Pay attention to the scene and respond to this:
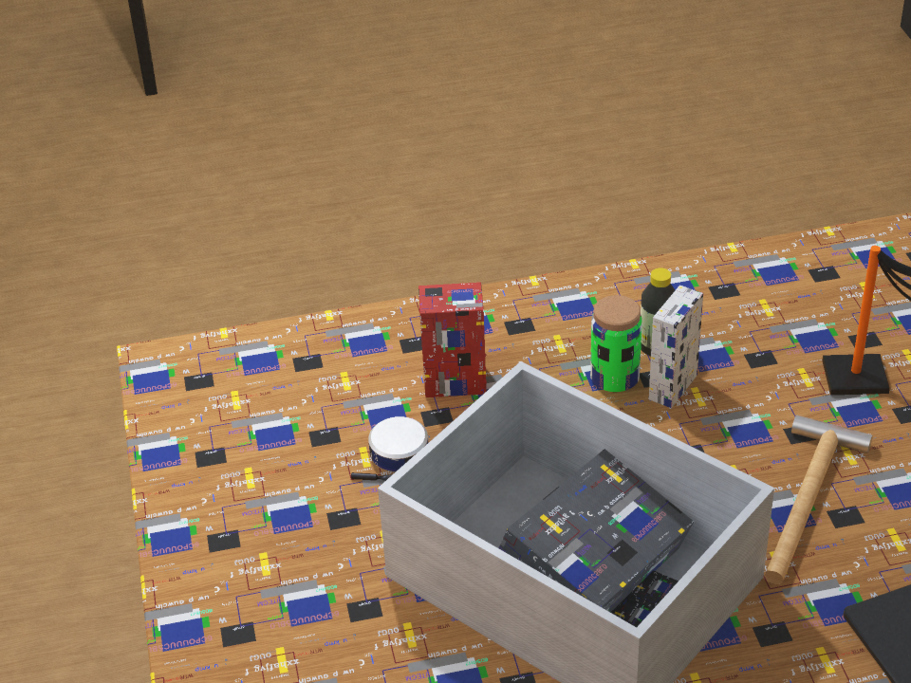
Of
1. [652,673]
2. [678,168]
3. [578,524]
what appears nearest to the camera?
[652,673]

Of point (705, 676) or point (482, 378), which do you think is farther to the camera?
point (482, 378)

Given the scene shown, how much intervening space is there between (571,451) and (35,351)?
1836 mm

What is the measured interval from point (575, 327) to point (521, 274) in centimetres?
131.9

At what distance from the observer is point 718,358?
2.565 metres

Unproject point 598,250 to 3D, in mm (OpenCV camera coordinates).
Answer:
(337, -214, 3998)

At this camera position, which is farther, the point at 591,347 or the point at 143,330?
the point at 143,330

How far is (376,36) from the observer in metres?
4.766

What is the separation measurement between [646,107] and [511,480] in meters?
2.255

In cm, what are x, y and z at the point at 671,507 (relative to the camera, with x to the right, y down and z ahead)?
(28.6, 22.0, 224.0)

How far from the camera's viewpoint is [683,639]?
6.830 feet

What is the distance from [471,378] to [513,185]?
5.800 feet

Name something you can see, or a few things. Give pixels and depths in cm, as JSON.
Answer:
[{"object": "jar", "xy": [616, 343], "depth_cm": 244.6}]

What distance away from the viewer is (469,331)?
2.440 m

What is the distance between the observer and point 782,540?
7.394ft

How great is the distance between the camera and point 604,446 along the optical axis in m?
2.286

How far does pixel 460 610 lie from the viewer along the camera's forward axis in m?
2.185

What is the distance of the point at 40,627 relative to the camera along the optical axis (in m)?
3.201
